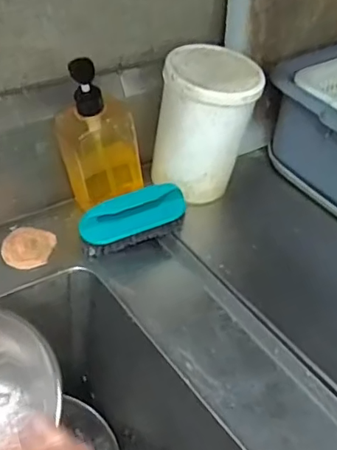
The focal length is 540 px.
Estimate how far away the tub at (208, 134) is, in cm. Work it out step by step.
Opposite edges: (243, 54), (187, 202)
Physical size across the line of sight ≈ 20.2 cm
Size in the image = √((243 − 187)² + (202 − 54)²) = 158 px
Distance from the camera = focal length × physical size / size in the image = 540 × 20.2 / 158 = 69.0 cm
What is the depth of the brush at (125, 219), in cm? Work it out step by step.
Opposite edges: (79, 237), (184, 199)
Physical size across the line of sight ≈ 13.6 cm
Size in the image = √((184 − 79)² + (237 − 199)²) = 112 px
Distance from the camera = focal length × physical size / size in the image = 540 × 13.6 / 112 = 65.6 cm
